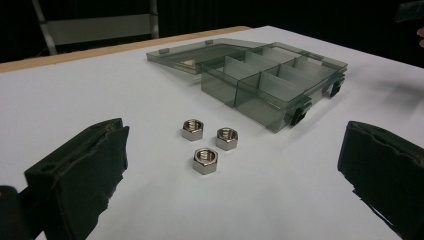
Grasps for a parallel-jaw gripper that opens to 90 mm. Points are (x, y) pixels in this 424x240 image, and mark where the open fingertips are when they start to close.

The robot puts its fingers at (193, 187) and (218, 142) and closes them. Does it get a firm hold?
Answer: No

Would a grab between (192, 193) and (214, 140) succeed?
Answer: No

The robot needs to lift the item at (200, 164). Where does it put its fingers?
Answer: [[181, 161], [228, 166]]

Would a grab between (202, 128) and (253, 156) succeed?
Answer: No

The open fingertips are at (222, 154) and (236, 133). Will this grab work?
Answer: Yes

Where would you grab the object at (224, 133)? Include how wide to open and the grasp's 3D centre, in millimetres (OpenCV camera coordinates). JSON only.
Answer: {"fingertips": [[207, 143], [244, 146]], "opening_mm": 37, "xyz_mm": [14, 25, 219]}

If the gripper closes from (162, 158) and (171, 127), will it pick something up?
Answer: No

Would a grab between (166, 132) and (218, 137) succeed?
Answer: No

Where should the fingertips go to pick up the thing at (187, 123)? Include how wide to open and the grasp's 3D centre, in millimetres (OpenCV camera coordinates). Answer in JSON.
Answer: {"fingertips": [[170, 147], [216, 122]], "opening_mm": 63, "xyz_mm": [-18, 14, 228]}

